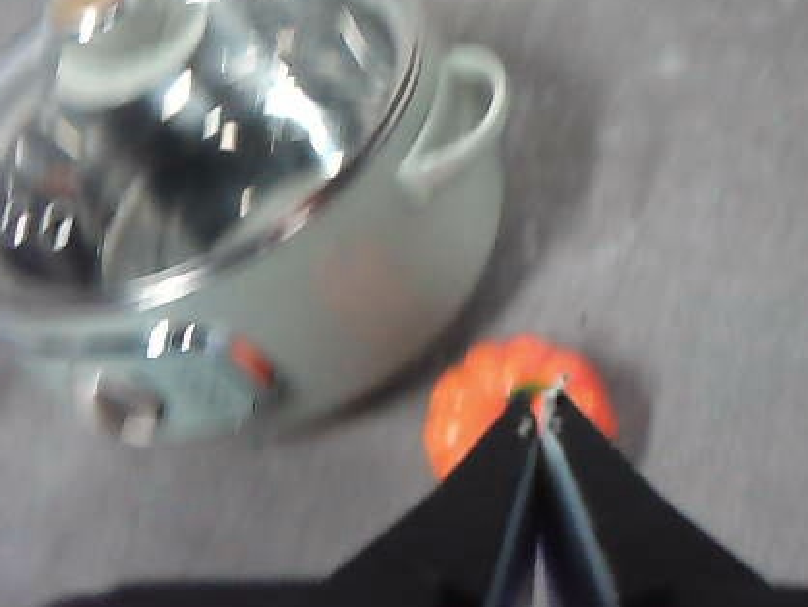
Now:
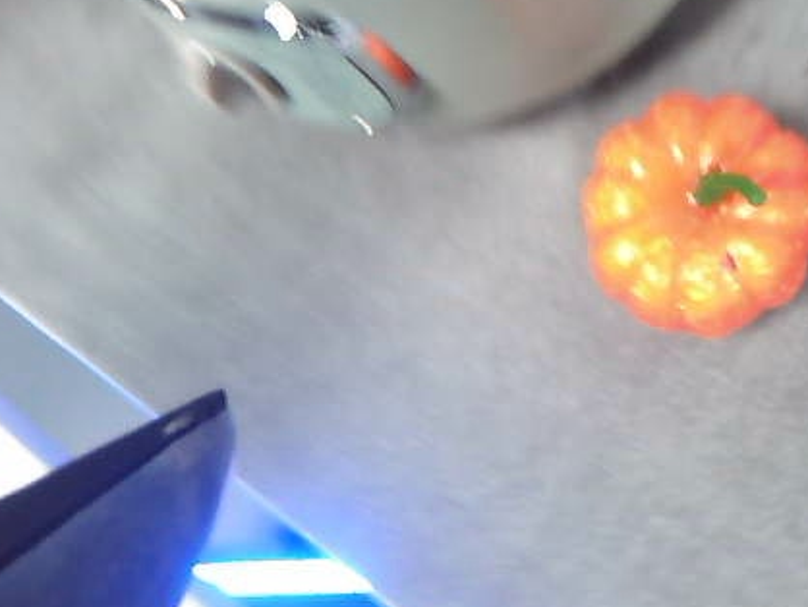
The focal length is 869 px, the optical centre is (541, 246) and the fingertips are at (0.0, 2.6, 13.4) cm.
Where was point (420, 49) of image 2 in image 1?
[273, 344]
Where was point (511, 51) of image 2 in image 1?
[346, 337]
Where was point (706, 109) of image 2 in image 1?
[503, 349]
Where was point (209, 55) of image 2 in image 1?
[95, 384]
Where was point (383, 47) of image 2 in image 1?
[243, 346]
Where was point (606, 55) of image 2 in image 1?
[423, 335]
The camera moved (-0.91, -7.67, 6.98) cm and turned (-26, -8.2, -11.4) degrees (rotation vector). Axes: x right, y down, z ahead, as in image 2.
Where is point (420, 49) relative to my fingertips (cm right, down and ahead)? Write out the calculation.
Same point in image 1: (273, 344)
Lens distortion: small
Corrected for the turn = (273, 344) rotated by (26, 8.2, 11.4) degrees = (419, -103)
Shift in y = -103 - 49 = -152 px
Pixels from centre = -103 - 246 = -349 px
Depth = (focal length * move down - pixels from centre * move ahead) / shift = (869 * (-7.67) - (-349) * 6.98) / (-152) = (-6665.23 - (-2436.02)) / (-152) = -4229.21 / (-152) = 27.8 cm
Right of the camera = (x - centre x) * depth / focal length = (420 - 541) * 27.8 / 869 = -3.9 cm
Down from the camera = (y - centre y) * depth / focal length = (49 - 246) * 27.8 / 869 = -6.3 cm
From the fingertips = (right, down, depth) - fingertips = (-3.9, -6.3, 27.8) - (0.0, 2.6, 13.4) = (-3.9, -8.9, 14.4) cm
If I closed now, would that point be between the fingertips? no
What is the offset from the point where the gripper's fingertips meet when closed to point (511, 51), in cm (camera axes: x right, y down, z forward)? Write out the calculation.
Same point in image 1: (346, 337)
Lens distortion: small
Corrected for the turn = (346, 337) rotated by (26, 8.2, 11.4) degrees = (493, -97)
Shift in y = -97 - 51 = -148 px
Pixels from centre = -97 - 246 = -343 px
Depth = (focal length * move down - pixels from centre * move ahead) / shift = (869 * (-7.67) - (-343) * 6.98) / (-148) = (-6665.23 - (-2394.14)) / (-148) = -4271.09 / (-148) = 28.9 cm
Right of the camera = (x - centre x) * depth / focal length = (511 - 541) * 28.9 / 869 = -1.0 cm
Down from the camera = (y - centre y) * depth / focal length = (51 - 246) * 28.9 / 869 = -6.5 cm
From the fingertips = (right, down, depth) - fingertips = (-1.0, -6.5, 28.9) - (0.0, 2.6, 13.4) = (-1.0, -9.1, 15.5) cm
If I closed now, would that point be between the fingertips? no
